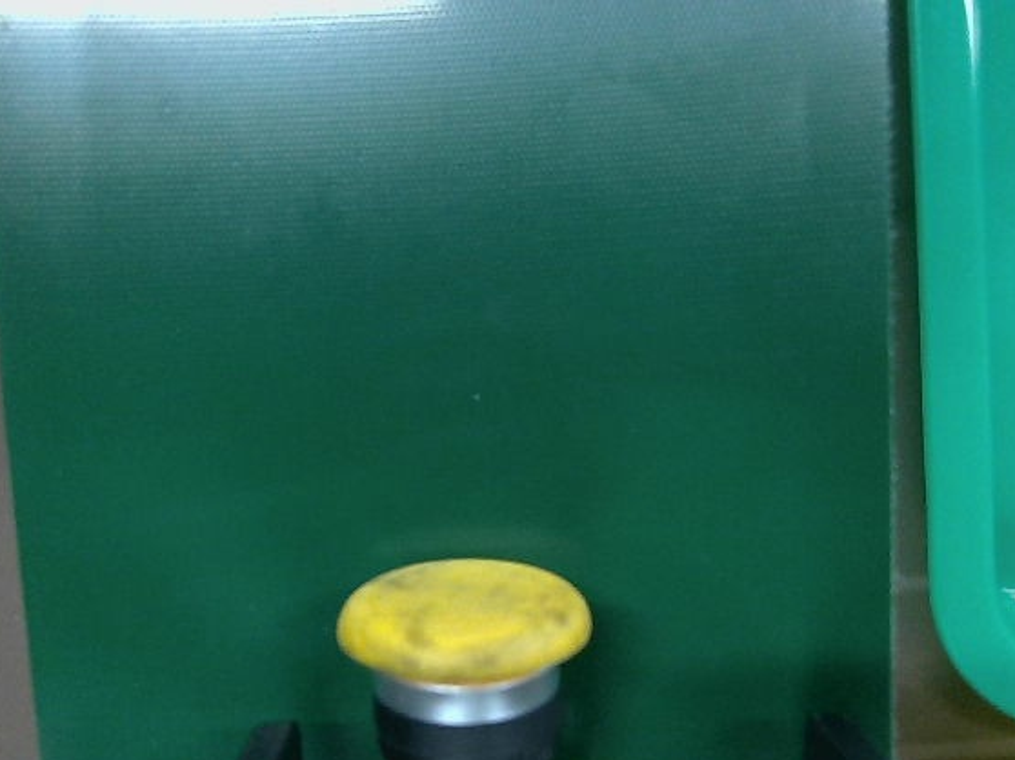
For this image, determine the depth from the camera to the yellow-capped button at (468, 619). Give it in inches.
5.0
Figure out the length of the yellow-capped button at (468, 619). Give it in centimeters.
4.0
